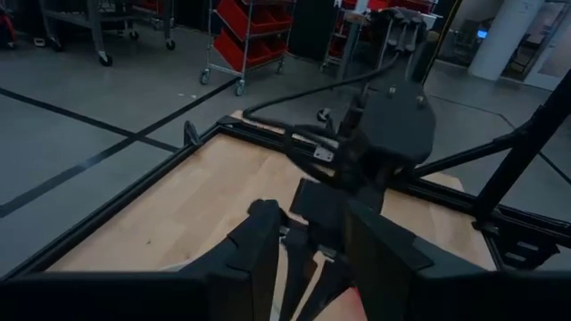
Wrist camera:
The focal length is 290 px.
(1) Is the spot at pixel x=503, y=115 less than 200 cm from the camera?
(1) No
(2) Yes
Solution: 1
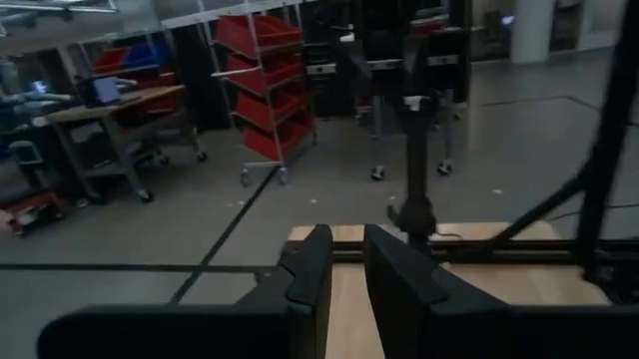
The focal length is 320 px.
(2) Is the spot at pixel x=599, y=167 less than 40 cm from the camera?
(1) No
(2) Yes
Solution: 1
